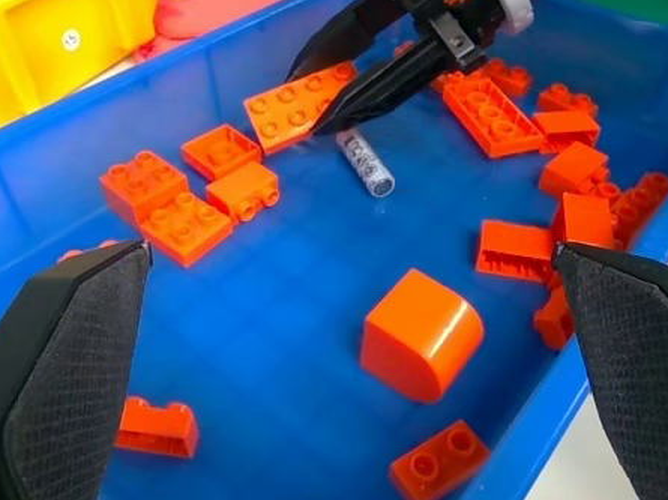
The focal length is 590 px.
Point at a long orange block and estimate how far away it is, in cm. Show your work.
Location: (150, 430)
Edges: (155, 452), (162, 409)
Size in pixels = √((162 - 155)² + (452 - 409)²) = 44 px
Real size ≈ 1.5 cm
Distance = focal length × real size / size in pixels = 590 × 1.5 / 44 = 20.1 cm
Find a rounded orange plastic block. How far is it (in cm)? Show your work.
Location: (424, 329)
Edges: (385, 382), (452, 291)
Size in pixels = √((452 - 385)² + (382 - 291)²) = 113 px
Real size ≈ 4.1 cm
Distance = focal length × real size / size in pixels = 590 × 4.1 / 113 = 21.4 cm
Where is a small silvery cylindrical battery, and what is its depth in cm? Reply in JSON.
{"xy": [356, 149], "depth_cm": 30.4}
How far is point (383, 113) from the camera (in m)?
0.30
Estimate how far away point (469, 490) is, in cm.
13.5
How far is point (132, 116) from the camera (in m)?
0.28
